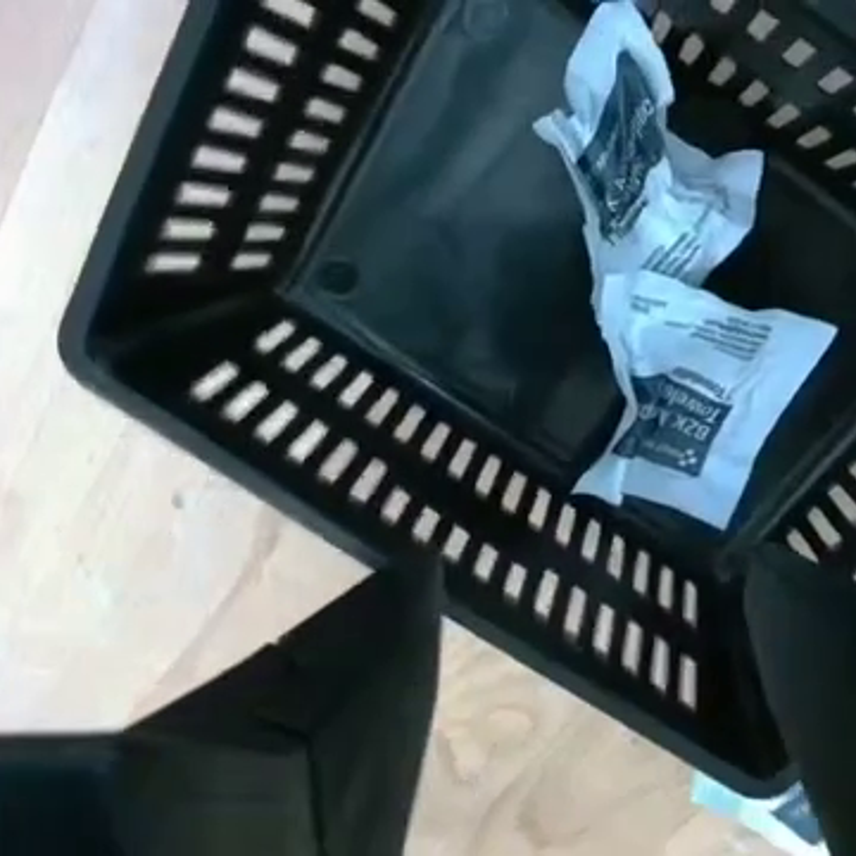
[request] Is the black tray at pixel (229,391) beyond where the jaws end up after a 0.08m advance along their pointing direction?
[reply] No
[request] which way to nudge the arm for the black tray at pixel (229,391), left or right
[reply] Compared with the jaws, the black tray at pixel (229,391) is off to the left.
